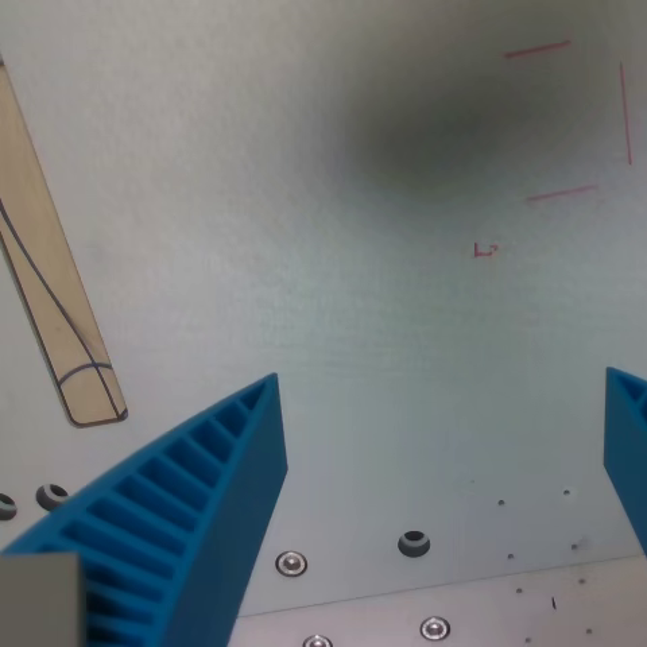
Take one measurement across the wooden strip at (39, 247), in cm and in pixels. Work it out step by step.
Real span ≈ 3.0 cm
Opposite edges: (8, 259), (65, 238)
Apparent span = √((65 - 8)² + (259 - 238)²) = 61 px
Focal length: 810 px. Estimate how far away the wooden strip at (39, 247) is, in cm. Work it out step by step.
Distance = focal length · real span / apparent span = 810 · 3.0 / 61 = 39.8 cm
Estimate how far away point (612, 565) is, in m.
0.473
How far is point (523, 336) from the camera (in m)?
0.416
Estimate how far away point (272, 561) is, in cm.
47.0
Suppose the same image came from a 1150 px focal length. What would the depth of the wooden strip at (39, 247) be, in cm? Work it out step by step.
Distance = focal length · real span / apparent span = 1150 · 3.0 / 61 = 56.6 cm
